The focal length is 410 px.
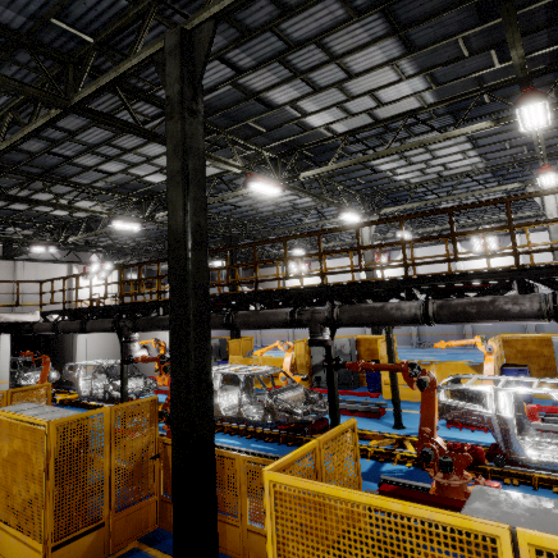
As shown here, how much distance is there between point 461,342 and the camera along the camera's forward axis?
40.9 feet

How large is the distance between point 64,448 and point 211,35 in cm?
671

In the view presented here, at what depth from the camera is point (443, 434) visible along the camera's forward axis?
12.1 m

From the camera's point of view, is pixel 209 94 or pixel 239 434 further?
pixel 239 434

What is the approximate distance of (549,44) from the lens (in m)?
8.89

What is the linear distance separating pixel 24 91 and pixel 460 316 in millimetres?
9078

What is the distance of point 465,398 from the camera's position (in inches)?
425

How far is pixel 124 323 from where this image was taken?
13.3 m

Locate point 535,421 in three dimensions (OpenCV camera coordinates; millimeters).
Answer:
(6749, 3683, 11524)

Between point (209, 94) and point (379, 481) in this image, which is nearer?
point (379, 481)

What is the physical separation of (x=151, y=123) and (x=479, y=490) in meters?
11.2

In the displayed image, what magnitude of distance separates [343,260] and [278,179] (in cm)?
2447

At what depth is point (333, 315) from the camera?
9057mm

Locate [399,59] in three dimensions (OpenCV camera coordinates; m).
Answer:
(2.73, -5.00, 8.93)

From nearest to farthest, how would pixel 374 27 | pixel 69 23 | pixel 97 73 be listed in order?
1. pixel 69 23
2. pixel 374 27
3. pixel 97 73

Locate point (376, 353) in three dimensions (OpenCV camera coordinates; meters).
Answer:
(4.37, 3.25, 19.05)

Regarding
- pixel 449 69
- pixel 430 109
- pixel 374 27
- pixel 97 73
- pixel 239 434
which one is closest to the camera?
pixel 374 27

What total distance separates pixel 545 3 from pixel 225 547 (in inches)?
440

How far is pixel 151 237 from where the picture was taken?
1107 inches

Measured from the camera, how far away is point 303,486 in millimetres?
3705

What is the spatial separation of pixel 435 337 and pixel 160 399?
22.8 meters

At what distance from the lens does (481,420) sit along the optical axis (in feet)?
29.4

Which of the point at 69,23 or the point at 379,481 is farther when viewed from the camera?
the point at 379,481
